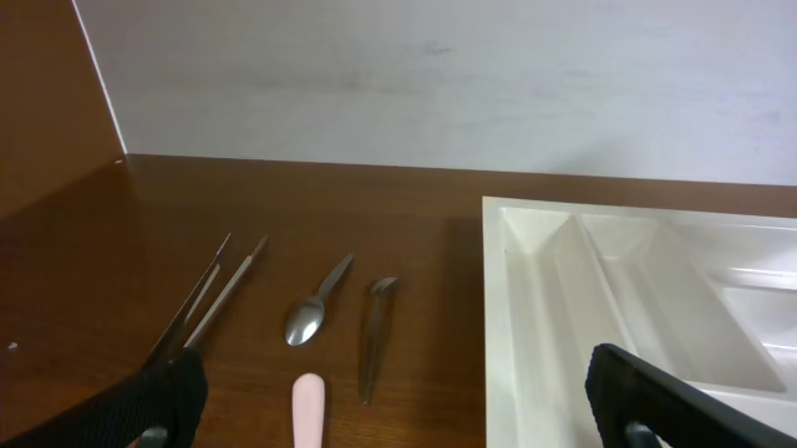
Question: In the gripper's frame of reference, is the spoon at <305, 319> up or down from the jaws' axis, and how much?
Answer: down 14.6 cm

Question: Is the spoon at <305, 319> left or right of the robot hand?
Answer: left

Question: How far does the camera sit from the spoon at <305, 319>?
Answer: 33.5 cm

